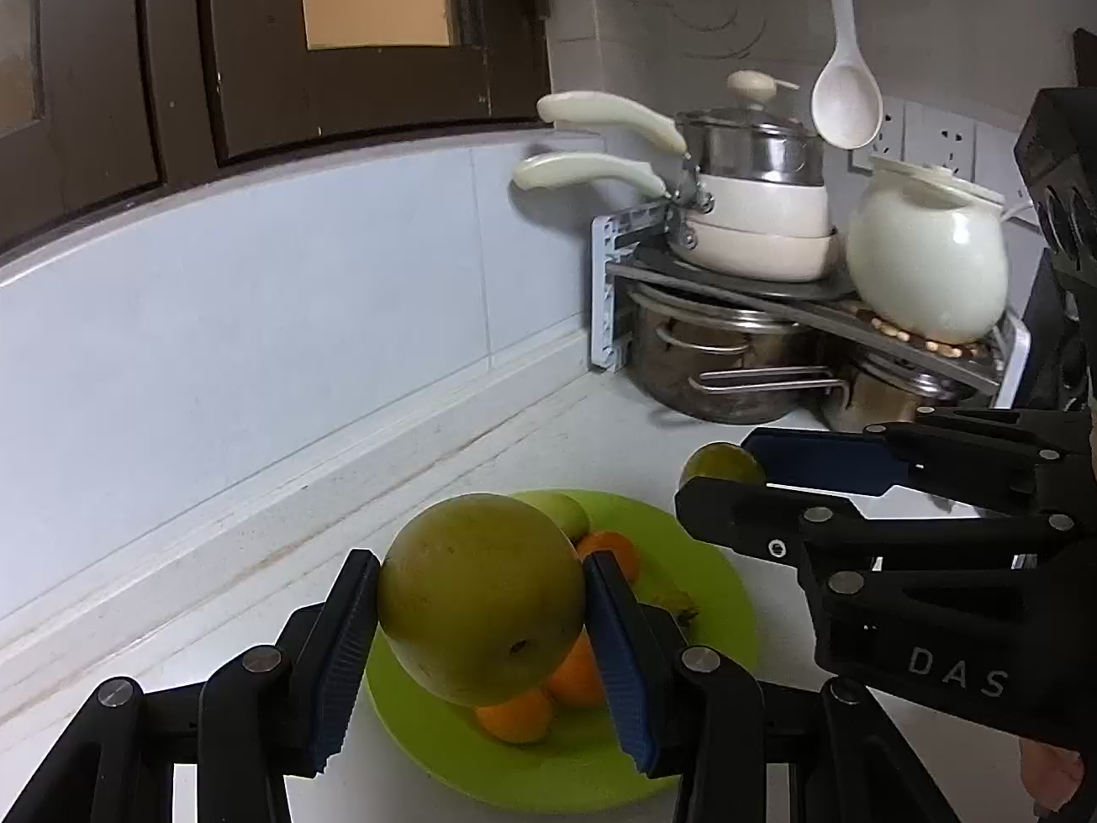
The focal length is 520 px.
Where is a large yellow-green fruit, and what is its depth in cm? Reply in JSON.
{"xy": [482, 606], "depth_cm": 9.7}
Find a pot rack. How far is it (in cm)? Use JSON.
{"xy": [619, 287], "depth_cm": 49.7}
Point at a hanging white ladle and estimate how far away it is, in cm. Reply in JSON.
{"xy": [845, 93], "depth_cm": 29.9}
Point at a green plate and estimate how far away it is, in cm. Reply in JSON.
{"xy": [725, 599], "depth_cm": 26.9}
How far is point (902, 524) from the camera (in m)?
0.078
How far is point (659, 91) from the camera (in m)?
0.447
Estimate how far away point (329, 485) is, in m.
0.369
